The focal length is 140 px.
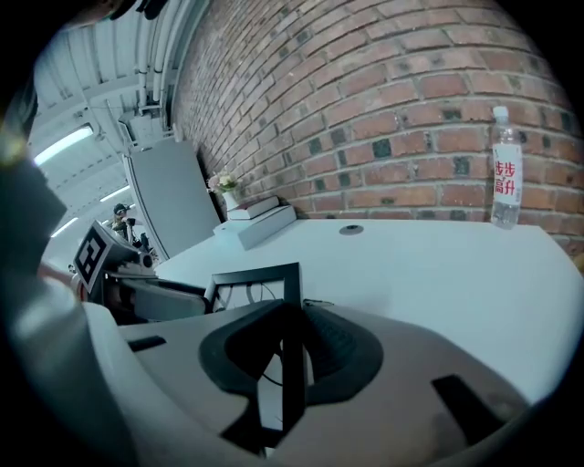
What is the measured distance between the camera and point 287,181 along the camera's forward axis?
1.661 feet

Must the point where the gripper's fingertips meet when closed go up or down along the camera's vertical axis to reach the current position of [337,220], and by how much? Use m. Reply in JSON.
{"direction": "up", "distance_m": 0.083}

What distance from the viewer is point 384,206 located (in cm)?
31.9

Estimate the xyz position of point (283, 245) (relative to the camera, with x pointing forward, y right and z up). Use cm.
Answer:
(36.4, -2.4, -4.3)

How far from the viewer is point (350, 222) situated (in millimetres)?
370

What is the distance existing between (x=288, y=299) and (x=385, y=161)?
1.159 feet

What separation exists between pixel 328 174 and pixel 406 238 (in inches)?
10.56

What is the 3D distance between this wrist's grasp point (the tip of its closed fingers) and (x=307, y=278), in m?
0.12

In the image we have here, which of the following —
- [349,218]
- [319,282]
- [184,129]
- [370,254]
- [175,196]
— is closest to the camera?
[319,282]

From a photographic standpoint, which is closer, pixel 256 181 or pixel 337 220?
pixel 337 220

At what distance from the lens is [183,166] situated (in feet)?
2.78

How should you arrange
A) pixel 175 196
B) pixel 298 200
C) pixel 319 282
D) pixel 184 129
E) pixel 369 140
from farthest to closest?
pixel 184 129, pixel 175 196, pixel 298 200, pixel 369 140, pixel 319 282

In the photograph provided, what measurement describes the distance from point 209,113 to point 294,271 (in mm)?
1092

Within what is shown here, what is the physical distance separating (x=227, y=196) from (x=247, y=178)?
144 mm

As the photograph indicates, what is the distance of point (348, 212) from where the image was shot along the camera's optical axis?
399 millimetres

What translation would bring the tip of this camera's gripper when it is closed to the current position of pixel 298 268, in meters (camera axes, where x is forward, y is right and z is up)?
(0.022, 0.013, 0.016)

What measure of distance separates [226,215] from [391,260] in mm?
1173

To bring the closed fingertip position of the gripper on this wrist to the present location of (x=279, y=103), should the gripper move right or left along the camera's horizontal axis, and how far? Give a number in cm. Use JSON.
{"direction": "left", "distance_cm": 3.6}

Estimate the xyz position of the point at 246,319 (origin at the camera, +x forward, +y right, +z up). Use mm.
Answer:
(72, -27, -54)

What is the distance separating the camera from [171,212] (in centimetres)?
80.8

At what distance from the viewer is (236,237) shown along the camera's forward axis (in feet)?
1.28

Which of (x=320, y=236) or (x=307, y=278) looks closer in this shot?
(x=307, y=278)

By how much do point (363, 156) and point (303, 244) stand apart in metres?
0.27

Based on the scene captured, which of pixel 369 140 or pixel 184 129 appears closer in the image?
pixel 369 140

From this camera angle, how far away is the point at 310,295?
0.19 metres

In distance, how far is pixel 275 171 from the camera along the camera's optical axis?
525mm

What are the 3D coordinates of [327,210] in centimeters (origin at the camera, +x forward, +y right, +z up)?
(44.8, 11.6, 6.6)
